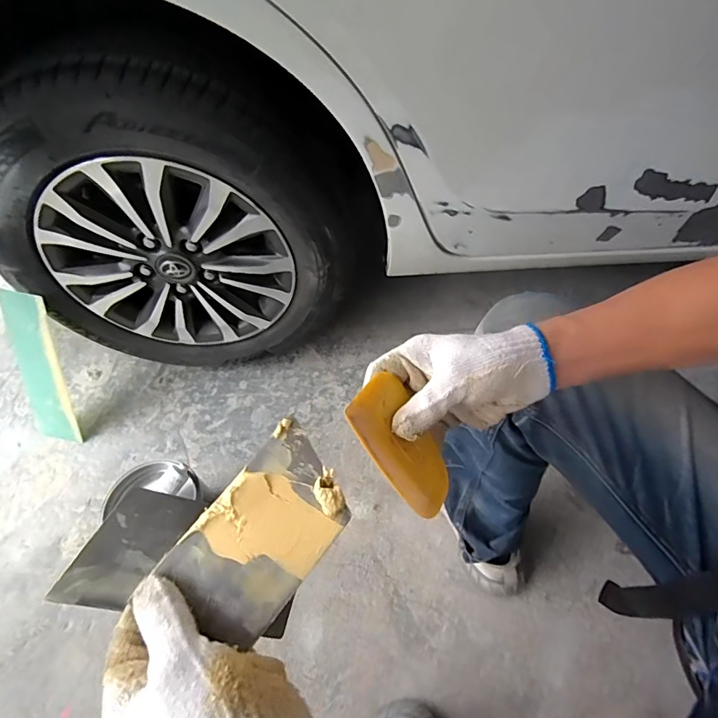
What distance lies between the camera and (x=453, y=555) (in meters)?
0.763

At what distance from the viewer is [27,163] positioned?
584 millimetres

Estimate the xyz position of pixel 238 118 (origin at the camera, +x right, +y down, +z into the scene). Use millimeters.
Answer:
(-156, -310, 574)

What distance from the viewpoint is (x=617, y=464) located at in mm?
435

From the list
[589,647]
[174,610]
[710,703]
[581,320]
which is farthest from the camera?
[589,647]

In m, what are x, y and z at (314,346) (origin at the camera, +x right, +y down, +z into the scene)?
(-0.103, -0.029, 1.025)

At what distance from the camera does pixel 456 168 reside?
59.6cm

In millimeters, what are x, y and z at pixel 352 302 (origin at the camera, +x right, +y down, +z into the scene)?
(-17, -135, 1070)

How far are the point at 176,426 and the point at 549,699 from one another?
31.28 inches

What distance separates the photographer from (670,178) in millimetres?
627

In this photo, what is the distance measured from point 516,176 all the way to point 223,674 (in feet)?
2.076

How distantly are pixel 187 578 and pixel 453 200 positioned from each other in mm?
566

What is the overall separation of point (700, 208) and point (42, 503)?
1233mm

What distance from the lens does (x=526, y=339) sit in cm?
33.2

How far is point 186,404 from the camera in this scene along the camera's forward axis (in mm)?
952

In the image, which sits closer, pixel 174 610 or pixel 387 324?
pixel 174 610

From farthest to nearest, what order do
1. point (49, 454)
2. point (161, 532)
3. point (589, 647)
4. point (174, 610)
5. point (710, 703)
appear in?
point (49, 454) > point (589, 647) > point (710, 703) > point (161, 532) > point (174, 610)

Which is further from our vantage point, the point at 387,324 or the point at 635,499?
the point at 387,324

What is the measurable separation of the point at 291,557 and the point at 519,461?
34.1cm

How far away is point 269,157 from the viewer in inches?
23.90

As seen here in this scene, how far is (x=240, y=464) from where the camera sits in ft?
2.887

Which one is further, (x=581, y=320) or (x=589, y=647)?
(x=589, y=647)

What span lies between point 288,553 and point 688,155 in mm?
724
